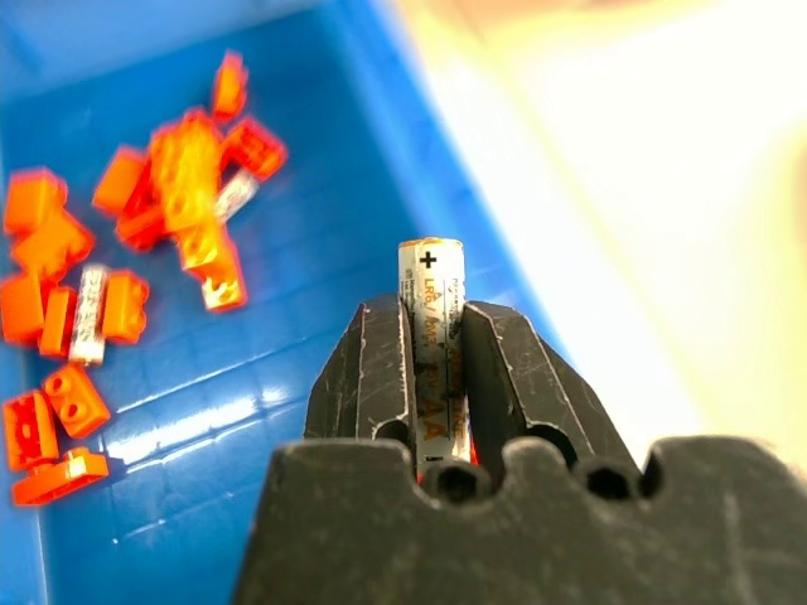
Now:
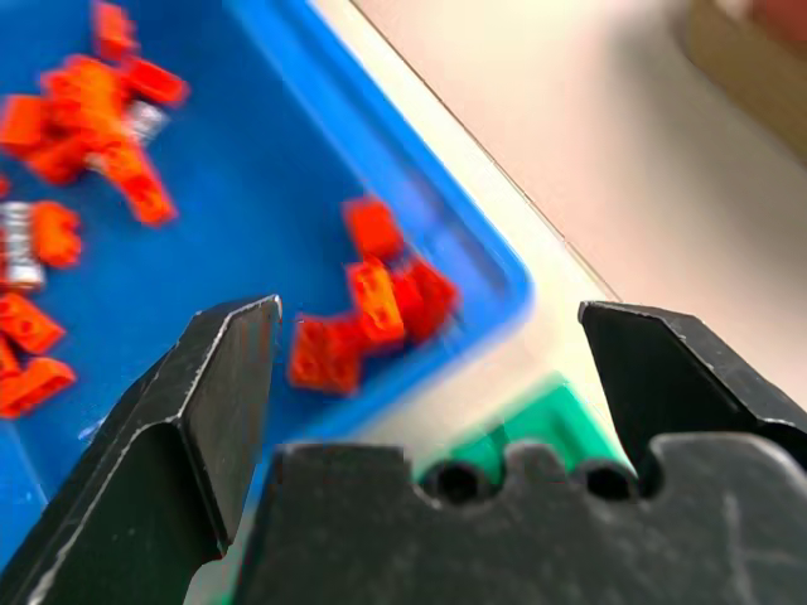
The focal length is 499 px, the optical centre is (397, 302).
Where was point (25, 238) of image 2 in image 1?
[95, 310]
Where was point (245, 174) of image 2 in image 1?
[328, 267]
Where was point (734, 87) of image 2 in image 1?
out of view
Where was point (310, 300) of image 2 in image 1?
hidden
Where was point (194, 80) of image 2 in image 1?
[296, 149]
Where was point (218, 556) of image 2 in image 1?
on the gripper
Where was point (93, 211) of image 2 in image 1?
[167, 284]
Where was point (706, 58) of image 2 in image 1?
out of view
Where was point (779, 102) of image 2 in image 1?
out of view
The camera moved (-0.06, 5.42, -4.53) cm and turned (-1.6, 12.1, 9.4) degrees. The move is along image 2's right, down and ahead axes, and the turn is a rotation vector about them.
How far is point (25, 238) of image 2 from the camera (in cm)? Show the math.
Same point in image 1: (95, 310)
Lens distortion: small
Without the rotation = (95, 310) rotated by (1.6, -12.1, -9.4) degrees = (-66, 364)
Parallax in y = 364 - 238 = 126 px
Pixels from centre = 364 - 302 = 62 px
Depth = (focal length · move down - pixels from centre · move ahead) / parallax = (499 · 5.42 - 62 · (-4.53)) / 126 = (2704.58 - (-280.86)) / 126 = 2985.44 / 126 = 23.7 cm
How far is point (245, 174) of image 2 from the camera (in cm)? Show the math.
Same point in image 1: (328, 267)
Lens distortion: small
Without the rotation = (328, 267) rotated by (1.6, -12.1, -9.4) degrees = (209, 272)
Parallax in y = 272 - 174 = 98 px
Pixels from centre = 272 - 302 = -30 px
Depth = (focal length · move down - pixels from centre · move ahead) / parallax = (499 · 5.42 - (-30) · (-4.53)) / 98 = (2704.58 - 135.9) / 98 = 2568.68 / 98 = 26.2 cm
